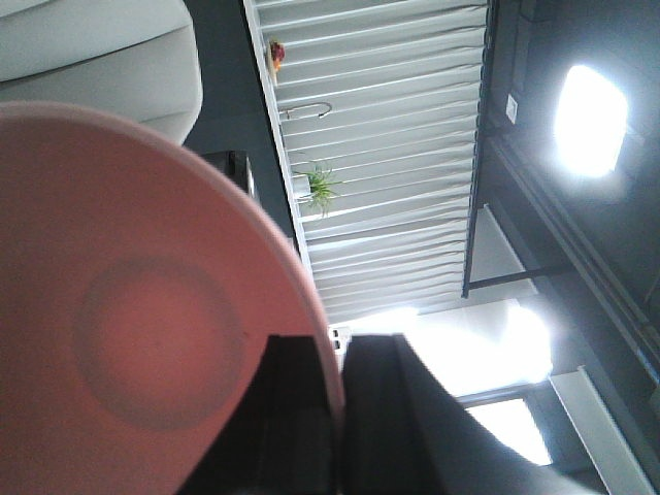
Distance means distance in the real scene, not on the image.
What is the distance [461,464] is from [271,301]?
0.090 m

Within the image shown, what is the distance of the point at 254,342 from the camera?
165 mm

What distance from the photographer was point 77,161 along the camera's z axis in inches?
5.56

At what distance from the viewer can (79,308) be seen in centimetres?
17.7

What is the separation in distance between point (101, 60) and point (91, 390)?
38.64 inches

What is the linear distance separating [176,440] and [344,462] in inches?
4.12

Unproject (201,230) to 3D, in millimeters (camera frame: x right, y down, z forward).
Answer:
(-39, -2, 157)

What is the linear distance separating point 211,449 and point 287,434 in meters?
0.012

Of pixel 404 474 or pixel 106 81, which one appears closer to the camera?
pixel 404 474

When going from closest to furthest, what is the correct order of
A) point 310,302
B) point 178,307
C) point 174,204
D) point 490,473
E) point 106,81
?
point 490,473, point 310,302, point 174,204, point 178,307, point 106,81

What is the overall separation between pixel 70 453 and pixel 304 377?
110mm

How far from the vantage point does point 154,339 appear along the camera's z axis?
177 millimetres

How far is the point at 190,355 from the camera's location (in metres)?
0.175

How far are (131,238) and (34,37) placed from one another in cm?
94.1

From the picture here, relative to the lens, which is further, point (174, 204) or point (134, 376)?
point (134, 376)

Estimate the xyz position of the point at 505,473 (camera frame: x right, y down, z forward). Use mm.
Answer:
(26, 34, 74)

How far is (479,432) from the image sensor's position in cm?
8.1

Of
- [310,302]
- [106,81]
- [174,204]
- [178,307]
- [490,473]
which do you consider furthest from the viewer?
[106,81]

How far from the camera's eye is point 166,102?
1074 millimetres

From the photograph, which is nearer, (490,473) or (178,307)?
(490,473)

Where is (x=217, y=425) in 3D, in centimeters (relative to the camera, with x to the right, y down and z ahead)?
(-3.7, 6.4, 17.2)

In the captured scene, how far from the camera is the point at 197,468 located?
0.076 m

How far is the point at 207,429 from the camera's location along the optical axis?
172 millimetres
